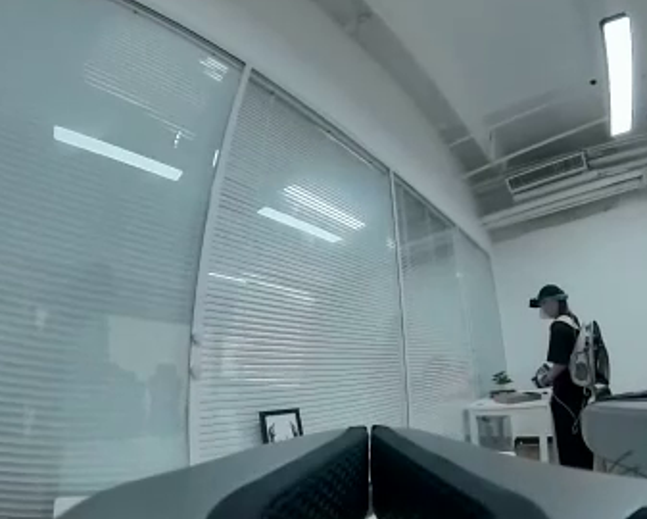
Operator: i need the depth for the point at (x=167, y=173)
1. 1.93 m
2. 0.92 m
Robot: 2
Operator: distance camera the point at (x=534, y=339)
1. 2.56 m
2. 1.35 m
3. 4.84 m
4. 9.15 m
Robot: 1
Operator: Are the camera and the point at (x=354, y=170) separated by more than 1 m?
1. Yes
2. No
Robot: 1
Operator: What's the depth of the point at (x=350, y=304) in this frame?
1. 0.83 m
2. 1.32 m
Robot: 2
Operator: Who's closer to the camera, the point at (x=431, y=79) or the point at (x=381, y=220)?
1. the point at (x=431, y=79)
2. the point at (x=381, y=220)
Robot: 2
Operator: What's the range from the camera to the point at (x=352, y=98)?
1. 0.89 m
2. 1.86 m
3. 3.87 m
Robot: 2
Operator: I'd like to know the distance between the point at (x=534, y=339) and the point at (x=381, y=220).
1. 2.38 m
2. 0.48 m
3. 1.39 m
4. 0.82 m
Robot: 1
